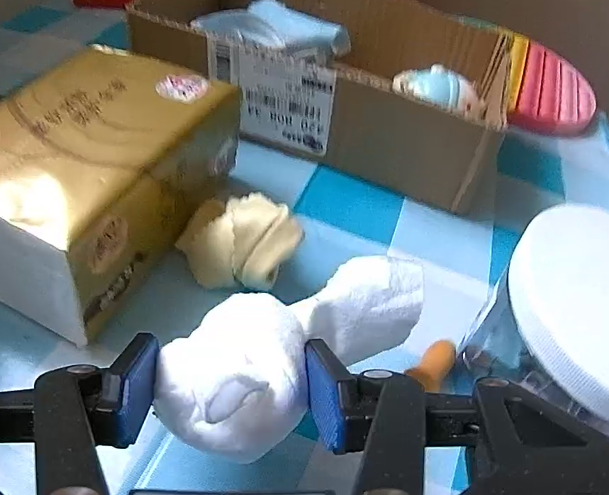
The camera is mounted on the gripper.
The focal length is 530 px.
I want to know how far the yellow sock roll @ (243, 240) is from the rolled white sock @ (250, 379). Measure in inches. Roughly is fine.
About 4 in
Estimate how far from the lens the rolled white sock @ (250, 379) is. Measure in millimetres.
About 117 mm
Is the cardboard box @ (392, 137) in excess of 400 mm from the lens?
No
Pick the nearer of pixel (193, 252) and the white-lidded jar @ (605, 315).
The white-lidded jar @ (605, 315)
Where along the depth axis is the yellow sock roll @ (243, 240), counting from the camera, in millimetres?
About 209 mm
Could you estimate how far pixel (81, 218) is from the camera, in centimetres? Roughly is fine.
About 17 cm
